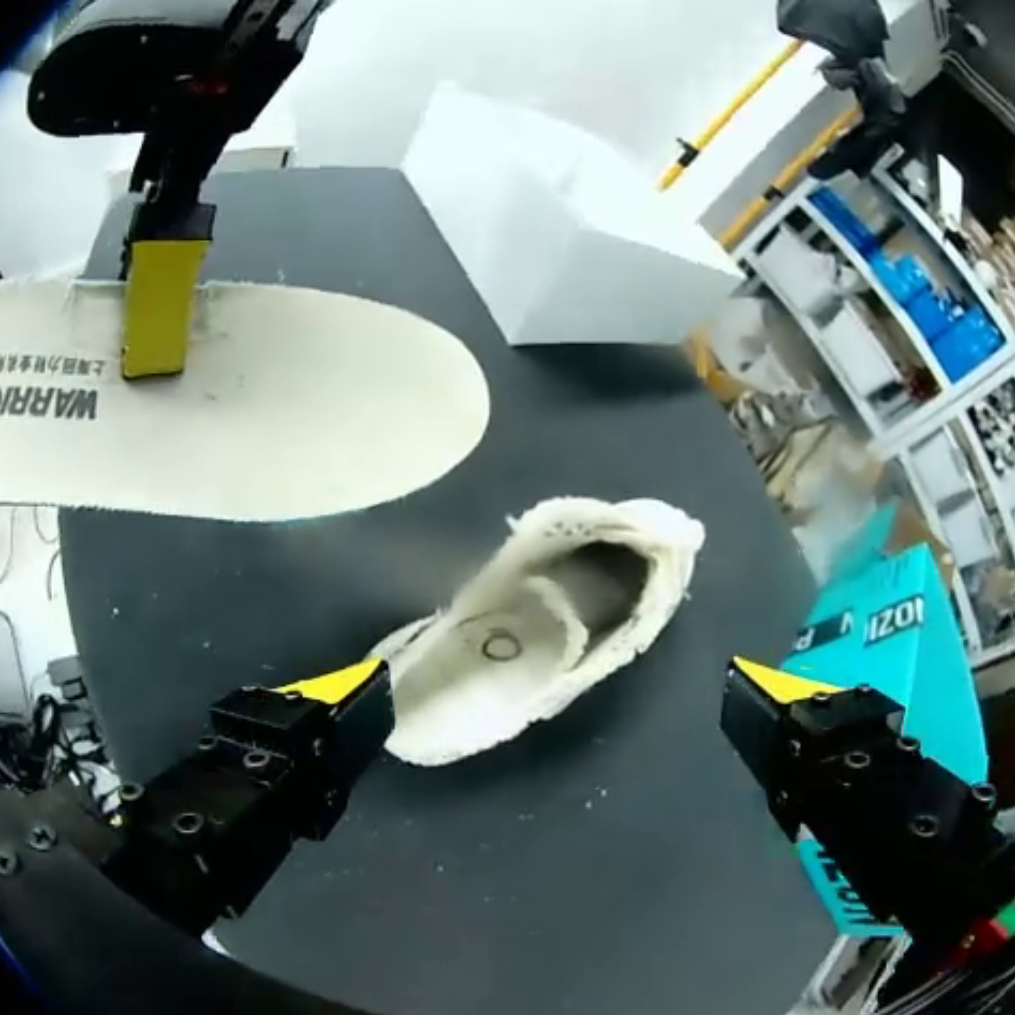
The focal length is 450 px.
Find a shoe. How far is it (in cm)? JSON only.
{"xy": [539, 623], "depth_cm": 27.1}
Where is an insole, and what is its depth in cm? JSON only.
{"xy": [196, 410], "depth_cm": 9.9}
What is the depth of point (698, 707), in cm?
33.5
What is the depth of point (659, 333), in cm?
53.1
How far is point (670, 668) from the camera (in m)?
0.338
